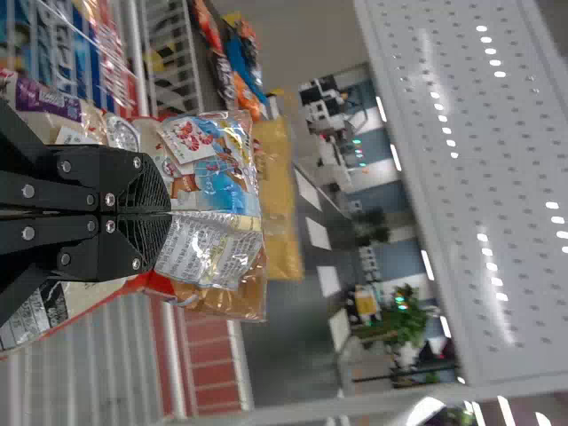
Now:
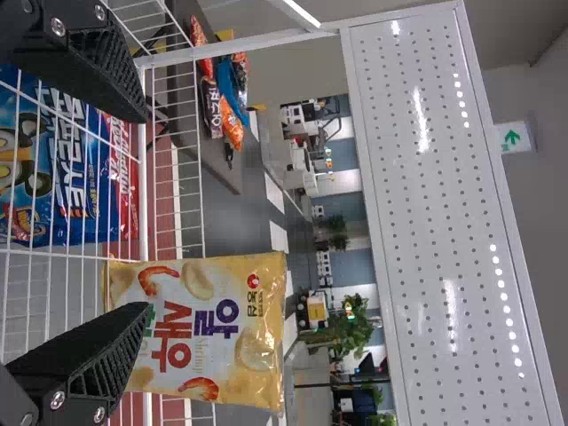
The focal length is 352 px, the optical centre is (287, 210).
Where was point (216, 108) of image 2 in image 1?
[228, 79]
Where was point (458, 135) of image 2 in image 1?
out of view
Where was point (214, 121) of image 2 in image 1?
[227, 92]
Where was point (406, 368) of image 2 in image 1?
[442, 229]
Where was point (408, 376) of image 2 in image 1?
[447, 238]
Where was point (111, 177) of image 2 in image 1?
[106, 86]
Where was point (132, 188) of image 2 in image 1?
[131, 103]
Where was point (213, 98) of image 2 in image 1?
[224, 69]
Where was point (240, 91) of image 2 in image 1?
[253, 68]
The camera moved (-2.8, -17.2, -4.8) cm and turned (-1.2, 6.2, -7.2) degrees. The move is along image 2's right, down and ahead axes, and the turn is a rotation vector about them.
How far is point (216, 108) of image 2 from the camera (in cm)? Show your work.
Match in image 1: (228, 79)
Lens distortion: small
Without the rotation = (228, 79) rotated by (1.2, -6.2, 7.2) degrees = (205, 59)
Shift in y = 59 - 108 = -49 px
Pixels from centre = 59 - 210 = -151 px
Depth = (focal length × move down - pixels from centre × move ahead) / shift = (352 × (-17.2) - (-151) × (-4.8)) / (-49) = (-6054.4 - 724.8) / (-49) = -6779.2 / (-49) = 138.4 cm
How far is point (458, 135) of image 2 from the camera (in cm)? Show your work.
Match in image 1: out of view, so can't triangulate
Estimated depth ≈ 48.2 cm
